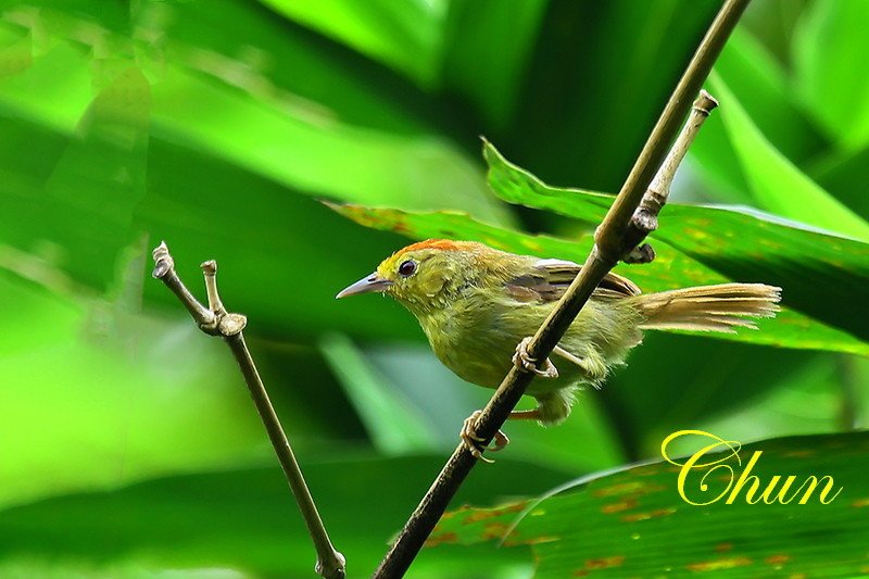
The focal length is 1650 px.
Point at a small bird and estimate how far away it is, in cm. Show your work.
Pixel: (521, 301)
Edges: (339, 298), (772, 314)
Apparent span = √((772 − 339)² + (314 − 298)²) = 433 px
Actual span ≈ 11.5 cm
Depth = focal length × actual span / apparent span = 1650 × 11.5 / 433 = 43.8 cm
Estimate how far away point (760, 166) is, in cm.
41.2
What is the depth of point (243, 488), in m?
0.498
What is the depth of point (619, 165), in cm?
49.9
